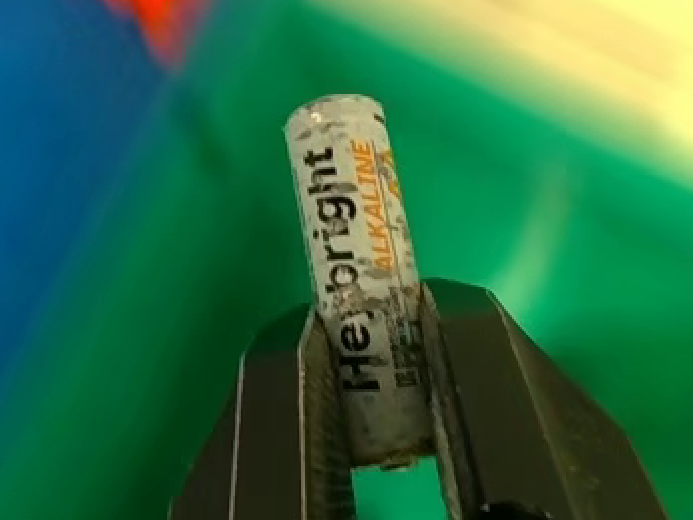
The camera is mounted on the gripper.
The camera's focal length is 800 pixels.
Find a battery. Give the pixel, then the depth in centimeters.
(350,191), 10 cm
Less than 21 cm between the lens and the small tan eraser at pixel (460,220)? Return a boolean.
No small tan eraser visible.
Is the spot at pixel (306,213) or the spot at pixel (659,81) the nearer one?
The spot at pixel (306,213).
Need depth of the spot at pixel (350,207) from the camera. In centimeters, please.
~10 cm.
